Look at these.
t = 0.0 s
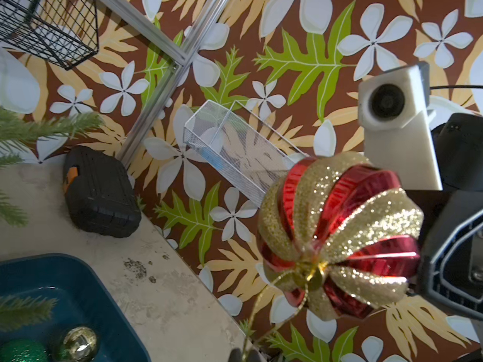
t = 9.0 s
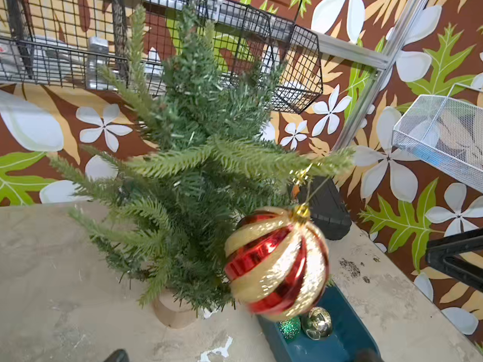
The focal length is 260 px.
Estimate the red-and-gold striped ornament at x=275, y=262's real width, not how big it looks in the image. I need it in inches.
Roughly 2.7 in
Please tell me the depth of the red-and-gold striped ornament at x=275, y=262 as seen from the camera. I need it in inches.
Roughly 6.1 in
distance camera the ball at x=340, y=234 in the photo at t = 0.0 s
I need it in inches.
Roughly 3.8 in
